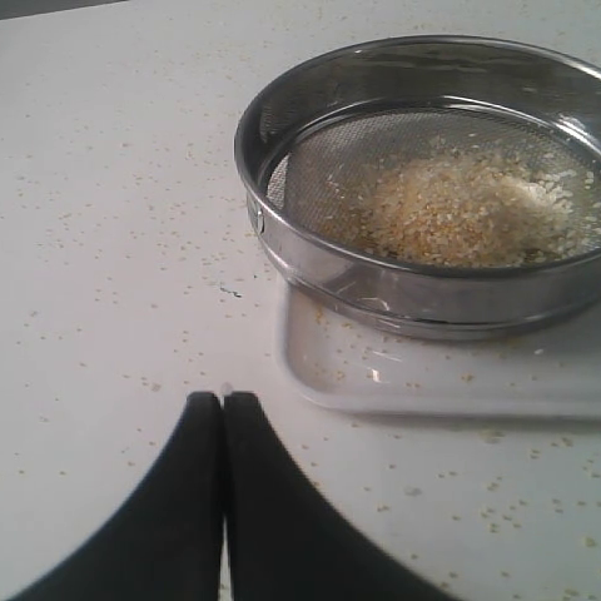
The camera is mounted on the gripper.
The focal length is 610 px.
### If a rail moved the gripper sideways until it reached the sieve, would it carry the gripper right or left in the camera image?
right

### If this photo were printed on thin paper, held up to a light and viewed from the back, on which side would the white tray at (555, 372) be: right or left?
left

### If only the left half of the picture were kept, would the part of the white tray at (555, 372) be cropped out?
yes

